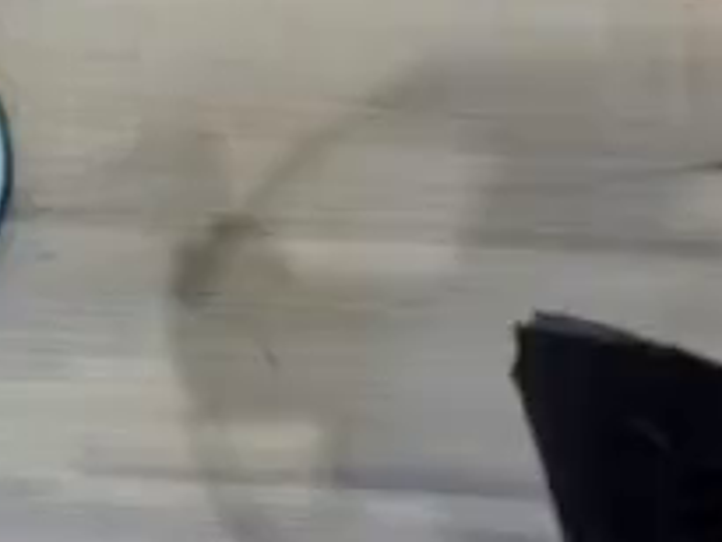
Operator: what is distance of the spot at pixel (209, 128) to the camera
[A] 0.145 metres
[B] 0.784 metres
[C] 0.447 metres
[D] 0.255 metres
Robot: [C] 0.447 metres
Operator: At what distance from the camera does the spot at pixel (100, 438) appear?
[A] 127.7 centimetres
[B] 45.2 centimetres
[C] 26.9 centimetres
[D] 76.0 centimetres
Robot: [B] 45.2 centimetres
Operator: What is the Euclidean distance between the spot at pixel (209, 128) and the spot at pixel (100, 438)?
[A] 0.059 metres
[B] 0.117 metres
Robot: [B] 0.117 metres
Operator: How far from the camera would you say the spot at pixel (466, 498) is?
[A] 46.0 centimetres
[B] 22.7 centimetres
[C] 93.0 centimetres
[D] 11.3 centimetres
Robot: [A] 46.0 centimetres
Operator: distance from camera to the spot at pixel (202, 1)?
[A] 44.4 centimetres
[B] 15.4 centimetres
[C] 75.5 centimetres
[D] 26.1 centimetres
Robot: [A] 44.4 centimetres
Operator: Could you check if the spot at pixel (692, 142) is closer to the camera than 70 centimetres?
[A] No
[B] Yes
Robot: [B] Yes
